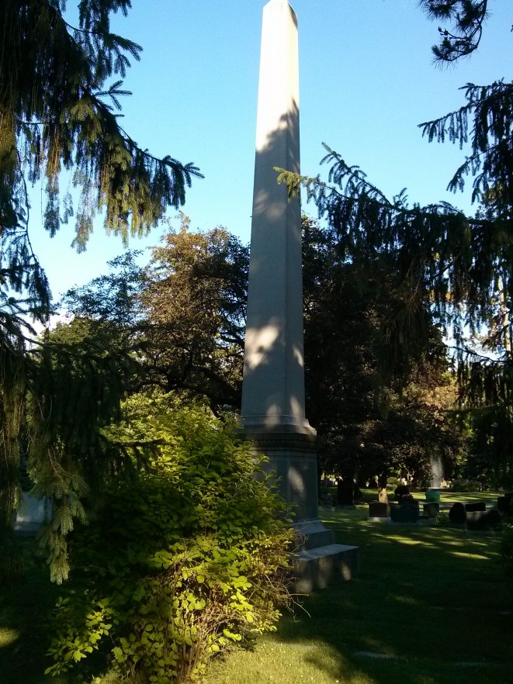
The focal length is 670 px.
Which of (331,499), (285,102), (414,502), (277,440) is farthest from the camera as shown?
(331,499)

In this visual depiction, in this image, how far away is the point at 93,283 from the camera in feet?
75.8

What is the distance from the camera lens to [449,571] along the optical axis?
1133 centimetres

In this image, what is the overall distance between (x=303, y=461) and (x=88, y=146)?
6.08m

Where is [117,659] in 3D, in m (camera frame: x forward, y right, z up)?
(4.80, -0.99, -2.26)

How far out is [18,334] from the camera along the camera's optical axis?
4.22m

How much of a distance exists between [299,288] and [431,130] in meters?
3.80

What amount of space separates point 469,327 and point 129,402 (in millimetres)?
5855

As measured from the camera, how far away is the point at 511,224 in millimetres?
6293

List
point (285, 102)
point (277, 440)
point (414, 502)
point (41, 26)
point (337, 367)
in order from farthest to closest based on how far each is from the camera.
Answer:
point (414, 502) → point (337, 367) → point (285, 102) → point (277, 440) → point (41, 26)

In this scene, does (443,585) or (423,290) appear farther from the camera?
(443,585)

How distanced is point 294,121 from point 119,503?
8267mm

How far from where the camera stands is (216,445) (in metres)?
5.57

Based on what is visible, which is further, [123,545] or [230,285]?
[230,285]

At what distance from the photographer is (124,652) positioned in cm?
483

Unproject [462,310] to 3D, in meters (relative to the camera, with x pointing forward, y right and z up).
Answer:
(6.94, 2.15, 0.33)

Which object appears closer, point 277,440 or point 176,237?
point 277,440

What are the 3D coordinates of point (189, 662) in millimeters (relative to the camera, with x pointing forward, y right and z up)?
(4927, -489, -2351)

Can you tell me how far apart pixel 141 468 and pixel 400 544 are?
1263 cm

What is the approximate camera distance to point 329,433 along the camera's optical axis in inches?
1000

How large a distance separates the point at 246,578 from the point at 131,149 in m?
3.52

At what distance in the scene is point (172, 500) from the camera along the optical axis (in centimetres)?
508

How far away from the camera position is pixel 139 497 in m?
5.01
